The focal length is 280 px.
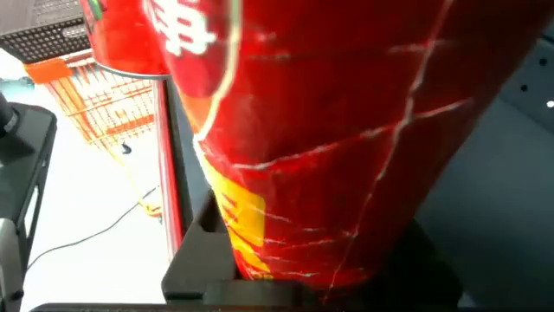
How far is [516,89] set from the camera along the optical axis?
0.757ft

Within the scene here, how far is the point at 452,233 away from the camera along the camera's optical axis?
180 mm

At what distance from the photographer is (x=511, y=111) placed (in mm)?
238

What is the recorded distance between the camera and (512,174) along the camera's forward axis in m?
0.203

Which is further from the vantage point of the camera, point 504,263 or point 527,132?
point 527,132

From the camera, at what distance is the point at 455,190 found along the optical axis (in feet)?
0.654

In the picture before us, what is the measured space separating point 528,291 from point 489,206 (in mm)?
53

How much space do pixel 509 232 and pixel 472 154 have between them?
0.064 m

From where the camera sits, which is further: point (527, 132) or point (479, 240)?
point (527, 132)

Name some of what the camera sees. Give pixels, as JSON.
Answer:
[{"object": "orange cart", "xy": [103, 103]}]

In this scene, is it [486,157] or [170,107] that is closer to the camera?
[486,157]

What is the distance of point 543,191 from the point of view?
7.62 inches

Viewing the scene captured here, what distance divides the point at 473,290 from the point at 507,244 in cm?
4.1

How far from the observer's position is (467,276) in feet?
0.535

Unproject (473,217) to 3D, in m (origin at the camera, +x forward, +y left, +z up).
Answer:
(0.185, -0.131, -0.041)

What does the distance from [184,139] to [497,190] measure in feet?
0.791

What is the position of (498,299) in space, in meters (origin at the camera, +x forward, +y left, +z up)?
(0.155, -0.122, -0.079)

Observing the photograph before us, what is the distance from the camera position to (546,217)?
0.598ft
